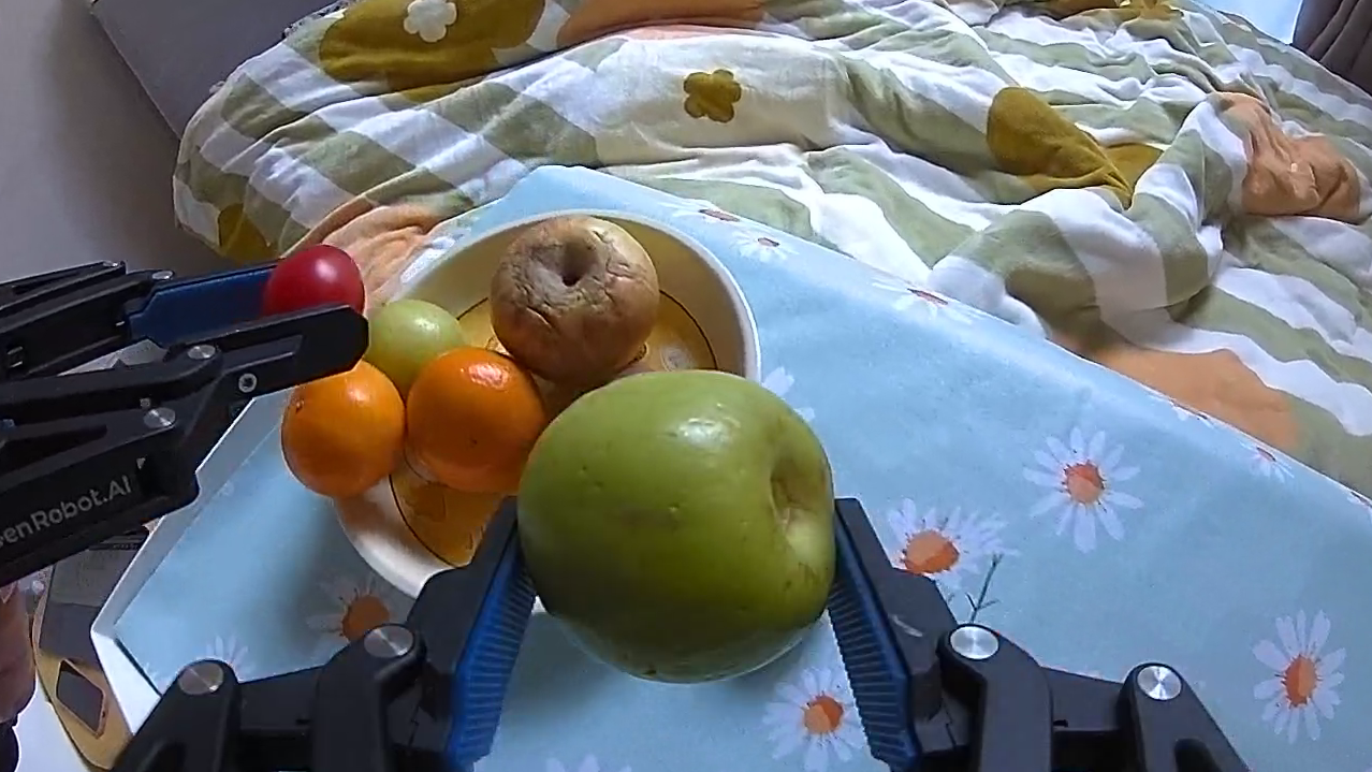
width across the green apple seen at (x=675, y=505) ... 4.9 cm.
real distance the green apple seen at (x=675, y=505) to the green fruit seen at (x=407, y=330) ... 22.8 cm.
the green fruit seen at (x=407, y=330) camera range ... 27.8 cm.
